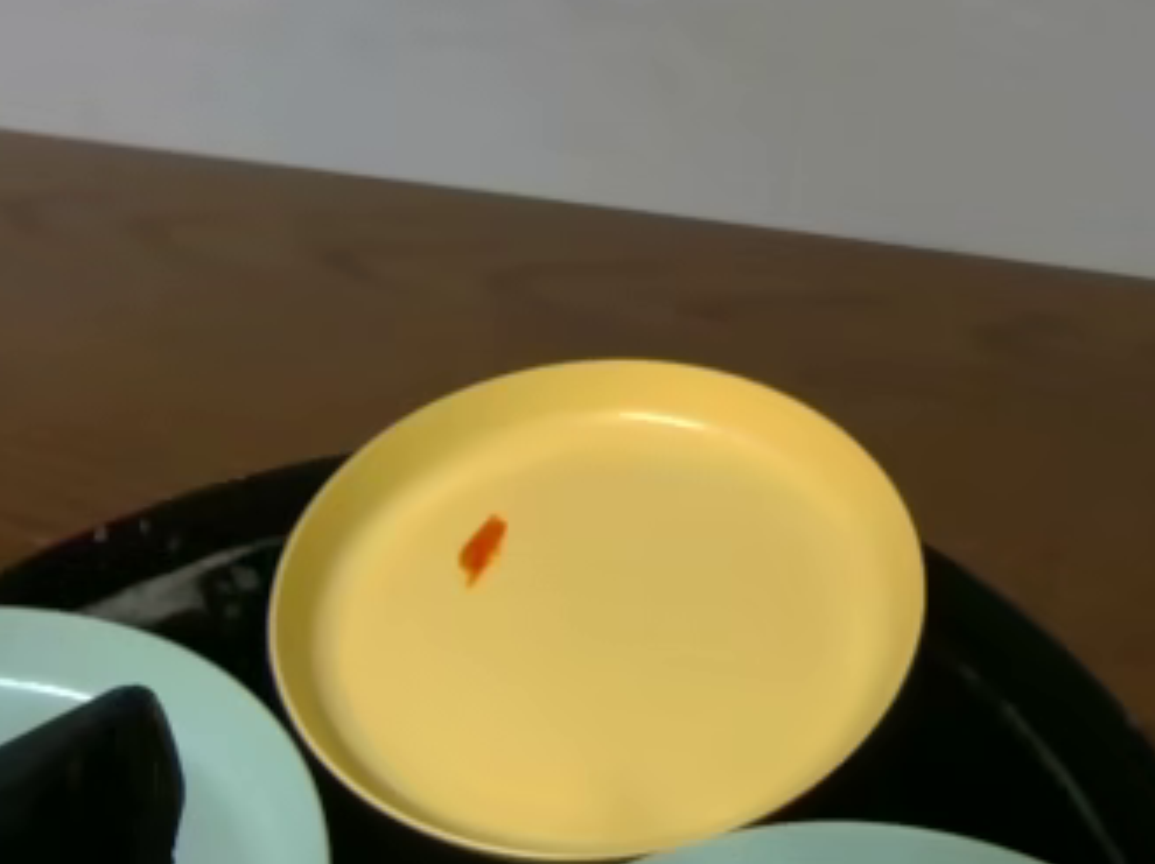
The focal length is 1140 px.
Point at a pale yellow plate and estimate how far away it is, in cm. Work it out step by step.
Position in the image: (579, 704)
Endpoints: (271, 610), (922, 610)
Apparent size = 922 - 271 = 651 px
Real size: about 18.2 cm
Distance = focal length * real size / apparent size = 1140 * 18.2 / 651 = 31.9 cm
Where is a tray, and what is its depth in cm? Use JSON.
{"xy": [1006, 757], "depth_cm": 30.8}
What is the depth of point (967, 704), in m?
0.324
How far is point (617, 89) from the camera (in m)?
0.603
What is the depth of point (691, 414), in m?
0.393
